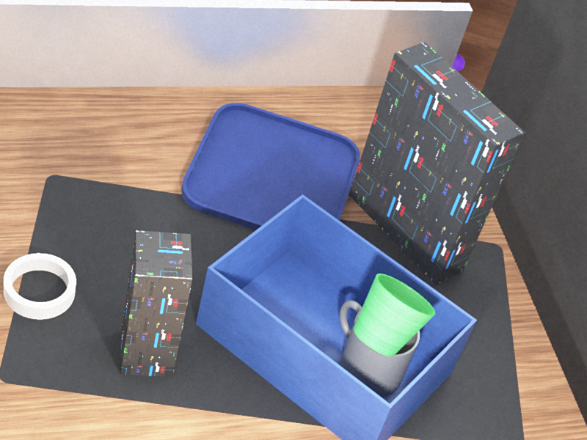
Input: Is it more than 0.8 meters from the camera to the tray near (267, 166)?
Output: yes
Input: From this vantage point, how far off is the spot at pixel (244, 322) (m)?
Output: 1.61
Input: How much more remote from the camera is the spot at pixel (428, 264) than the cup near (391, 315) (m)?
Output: 0.27
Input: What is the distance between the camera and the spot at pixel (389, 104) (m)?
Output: 1.76
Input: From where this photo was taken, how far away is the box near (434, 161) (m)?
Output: 1.72
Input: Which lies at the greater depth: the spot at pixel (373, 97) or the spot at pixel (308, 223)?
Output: spot at pixel (373, 97)
